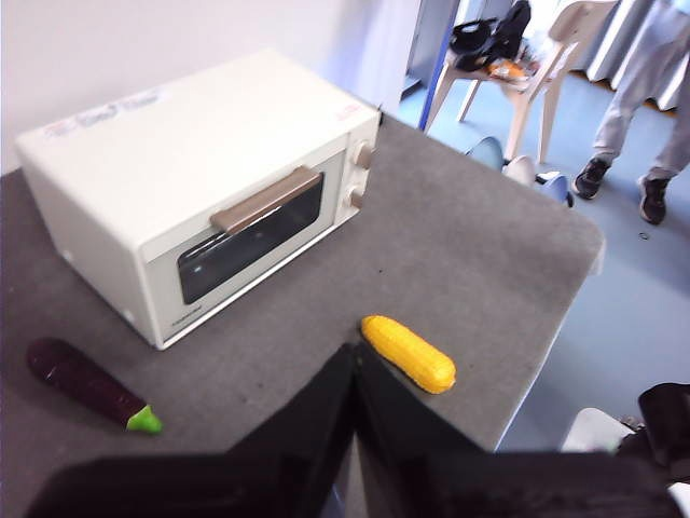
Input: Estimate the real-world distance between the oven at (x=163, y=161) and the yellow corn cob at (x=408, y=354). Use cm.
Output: 34 cm
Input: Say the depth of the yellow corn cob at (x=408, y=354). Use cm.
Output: 58 cm
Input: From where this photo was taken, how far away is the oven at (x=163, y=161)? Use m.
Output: 0.49 m
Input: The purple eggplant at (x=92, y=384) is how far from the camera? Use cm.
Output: 51 cm
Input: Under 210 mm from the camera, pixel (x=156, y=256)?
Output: no
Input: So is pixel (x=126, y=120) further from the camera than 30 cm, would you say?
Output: yes
